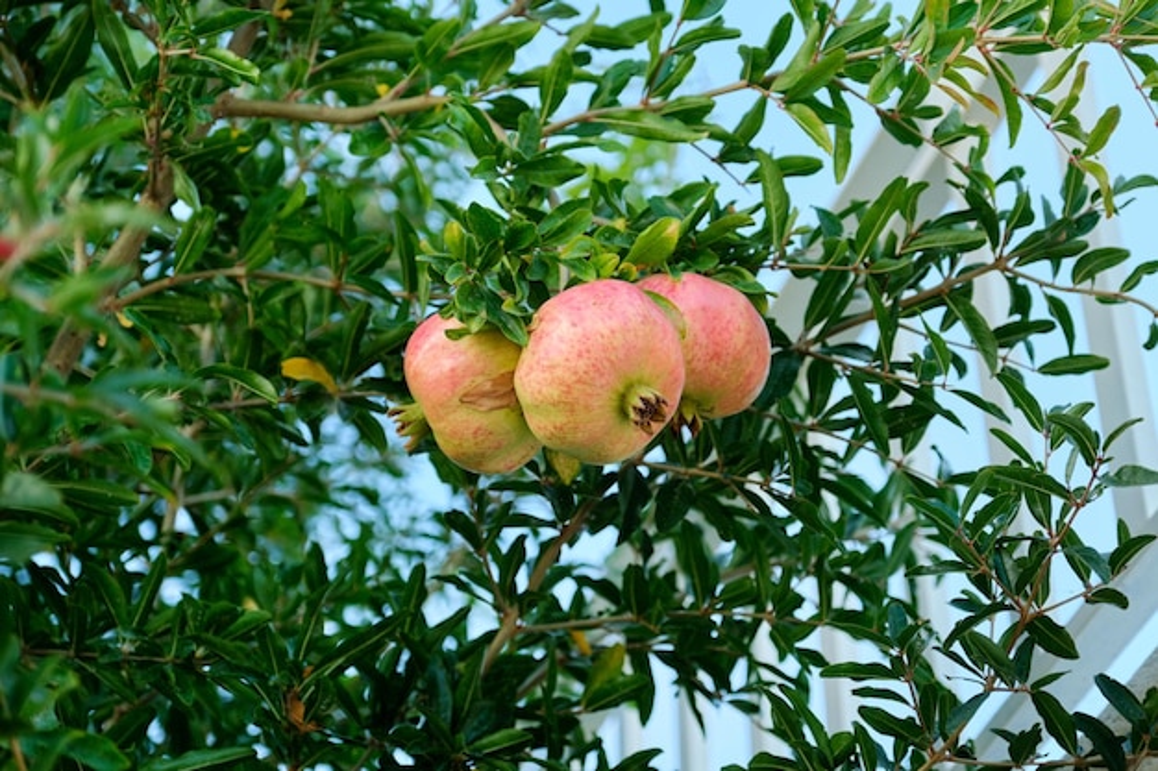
sensor-to-red and green pomegranate near column 600, row 370 distance	93.0 centimeters
which farther pixel column 1016, row 657 vs the tree branch near column 322, row 111	The tree branch near column 322, row 111
distance from camera to the green leaf near column 650, row 126	112.0 centimeters
depth at pixel column 480, row 407	97.5 centimeters
dist the red and green pomegranate near column 600, row 370 to the tree branch near column 322, row 111	36.0 centimeters
the green leaf near column 650, row 126 / pixel column 1016, row 657 distance	32.8 centimeters
